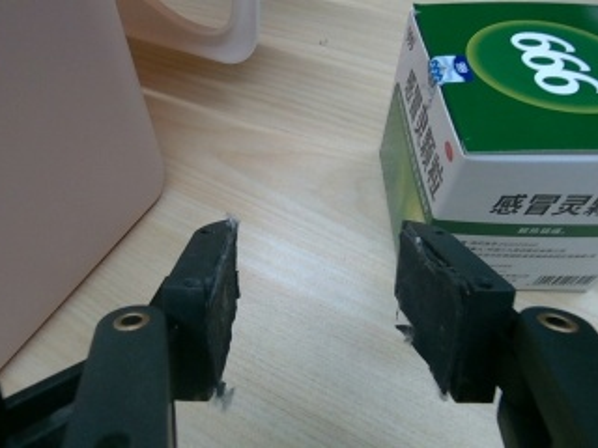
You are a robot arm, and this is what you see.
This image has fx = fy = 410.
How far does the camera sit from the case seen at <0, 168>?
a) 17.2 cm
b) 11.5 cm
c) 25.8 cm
b
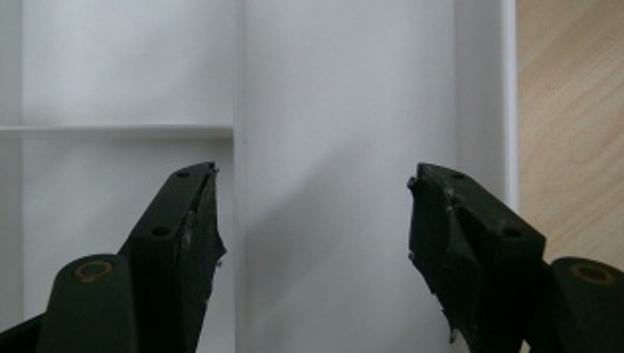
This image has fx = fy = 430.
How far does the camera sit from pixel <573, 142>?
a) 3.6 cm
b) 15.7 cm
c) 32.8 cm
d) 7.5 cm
b
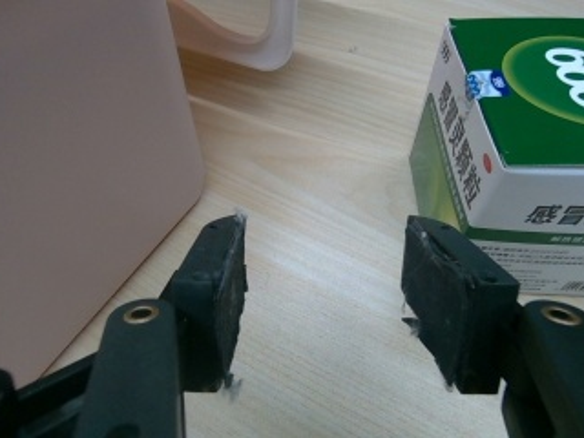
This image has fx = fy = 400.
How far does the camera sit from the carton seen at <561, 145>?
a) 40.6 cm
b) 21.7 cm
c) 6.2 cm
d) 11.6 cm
d
